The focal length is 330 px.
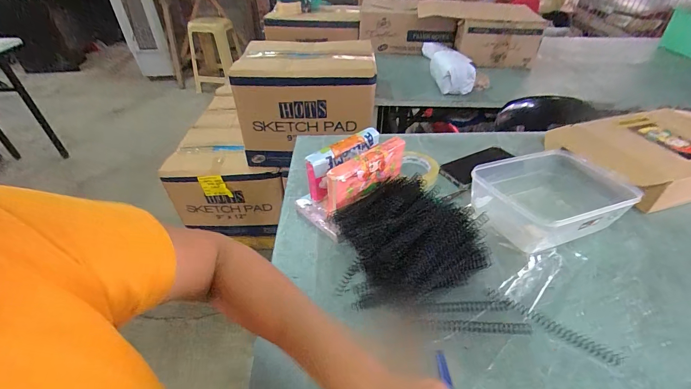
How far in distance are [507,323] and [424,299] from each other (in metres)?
0.106

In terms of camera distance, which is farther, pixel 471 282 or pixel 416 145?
pixel 416 145

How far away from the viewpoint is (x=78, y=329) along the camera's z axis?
18.9 centimetres

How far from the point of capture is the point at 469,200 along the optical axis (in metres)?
0.599

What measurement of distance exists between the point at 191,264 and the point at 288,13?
78.83 inches

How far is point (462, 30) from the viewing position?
61.35 inches

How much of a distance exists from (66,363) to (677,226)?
826 mm

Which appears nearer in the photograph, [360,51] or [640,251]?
[640,251]

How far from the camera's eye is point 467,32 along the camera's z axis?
1.513 metres

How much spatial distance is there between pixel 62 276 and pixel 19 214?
0.138 ft

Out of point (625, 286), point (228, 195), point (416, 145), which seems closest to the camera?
point (625, 286)

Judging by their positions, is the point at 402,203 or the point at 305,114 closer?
the point at 402,203

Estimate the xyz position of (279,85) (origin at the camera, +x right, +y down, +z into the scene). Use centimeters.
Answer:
(-22.8, -37.7, 114.6)

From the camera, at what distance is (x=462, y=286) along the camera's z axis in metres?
0.457

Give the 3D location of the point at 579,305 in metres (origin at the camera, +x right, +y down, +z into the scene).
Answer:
(0.316, 0.149, 0.448)

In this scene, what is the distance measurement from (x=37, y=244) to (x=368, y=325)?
344 mm

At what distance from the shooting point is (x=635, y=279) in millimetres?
478

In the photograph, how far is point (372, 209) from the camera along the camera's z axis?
53.3 cm

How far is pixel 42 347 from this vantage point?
17.1 centimetres

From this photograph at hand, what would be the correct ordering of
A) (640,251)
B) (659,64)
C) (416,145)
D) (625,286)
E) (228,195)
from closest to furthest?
1. (625,286)
2. (640,251)
3. (416,145)
4. (228,195)
5. (659,64)

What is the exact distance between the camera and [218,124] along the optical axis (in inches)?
67.32

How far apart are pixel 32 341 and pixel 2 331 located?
0.52 inches

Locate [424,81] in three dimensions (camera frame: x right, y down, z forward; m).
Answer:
(0.315, -0.451, 1.322)
